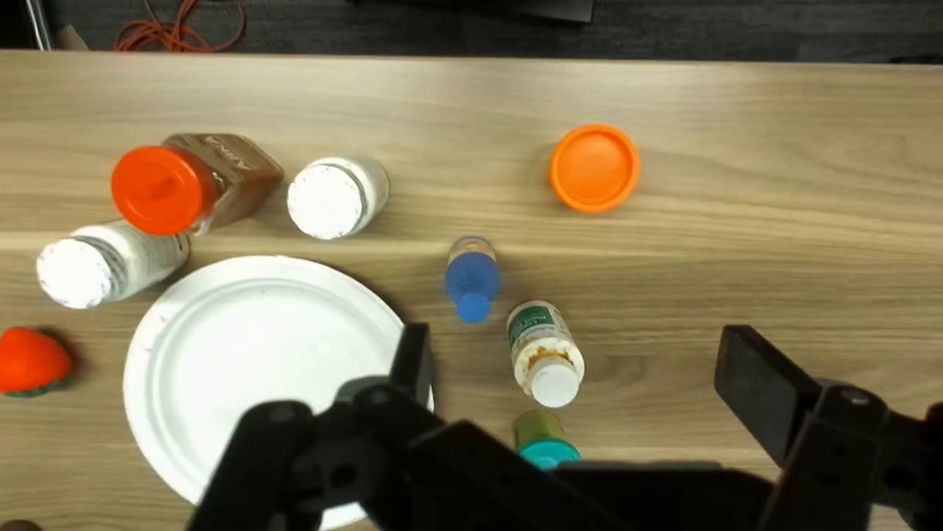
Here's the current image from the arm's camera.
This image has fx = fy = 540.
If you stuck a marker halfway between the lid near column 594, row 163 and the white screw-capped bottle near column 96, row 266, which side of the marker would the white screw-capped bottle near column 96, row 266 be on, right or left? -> Left
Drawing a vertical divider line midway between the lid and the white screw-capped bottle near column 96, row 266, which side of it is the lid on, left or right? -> Right
